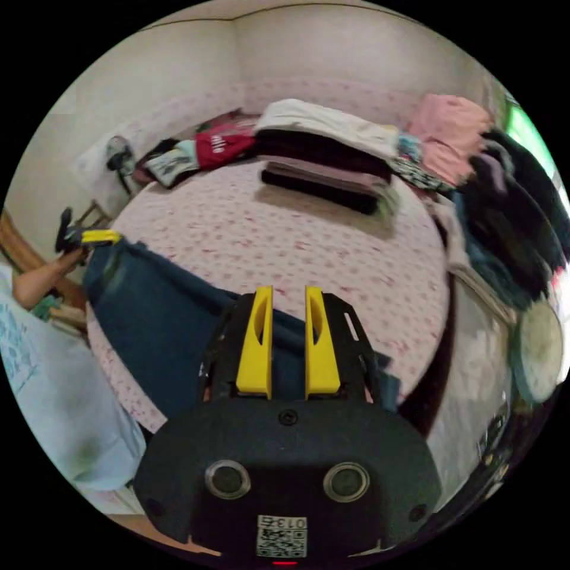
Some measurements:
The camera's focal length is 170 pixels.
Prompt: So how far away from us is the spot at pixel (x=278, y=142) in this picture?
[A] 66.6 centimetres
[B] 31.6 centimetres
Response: [B] 31.6 centimetres

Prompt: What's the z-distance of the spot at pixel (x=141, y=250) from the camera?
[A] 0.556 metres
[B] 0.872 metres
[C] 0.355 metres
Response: [C] 0.355 metres

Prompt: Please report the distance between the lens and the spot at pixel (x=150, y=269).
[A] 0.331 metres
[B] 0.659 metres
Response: [A] 0.331 metres

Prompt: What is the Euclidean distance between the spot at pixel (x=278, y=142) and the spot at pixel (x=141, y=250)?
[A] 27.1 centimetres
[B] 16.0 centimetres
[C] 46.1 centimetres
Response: [C] 46.1 centimetres

